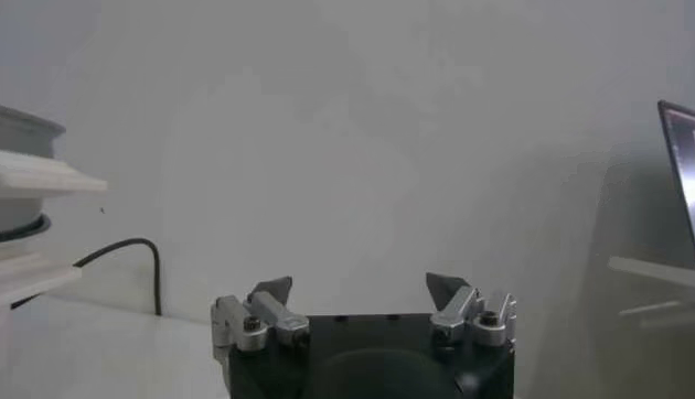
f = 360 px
Please verify whether the lens is less than 27 cm from the spot at pixel 180,234.

no

Now determine: the spot at pixel 28,127 or the spot at pixel 620,183, which is farther from the camera?

The more distant is the spot at pixel 620,183.

Determine whether the spot at pixel 623,365 or the spot at pixel 140,96 is closer to the camera.

Going with the spot at pixel 140,96.

What depth would a depth sensor at the camera report for the spot at pixel 66,180?

Somewhere near 20.7 cm.

